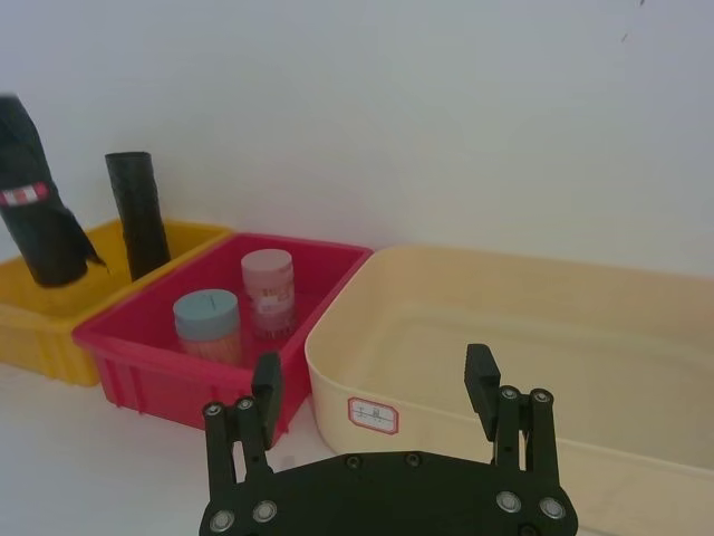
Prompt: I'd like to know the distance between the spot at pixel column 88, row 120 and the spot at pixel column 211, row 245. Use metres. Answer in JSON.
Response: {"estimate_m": 0.247}

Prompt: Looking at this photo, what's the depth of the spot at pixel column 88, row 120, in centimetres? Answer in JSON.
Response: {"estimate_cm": 55.0}

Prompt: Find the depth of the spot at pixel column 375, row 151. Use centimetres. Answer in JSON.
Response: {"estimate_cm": 45.0}

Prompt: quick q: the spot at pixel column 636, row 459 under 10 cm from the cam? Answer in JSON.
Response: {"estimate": false}

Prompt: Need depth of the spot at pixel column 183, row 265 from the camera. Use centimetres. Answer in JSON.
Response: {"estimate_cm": 44.4}

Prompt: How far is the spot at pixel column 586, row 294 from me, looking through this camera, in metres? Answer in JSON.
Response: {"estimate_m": 0.421}

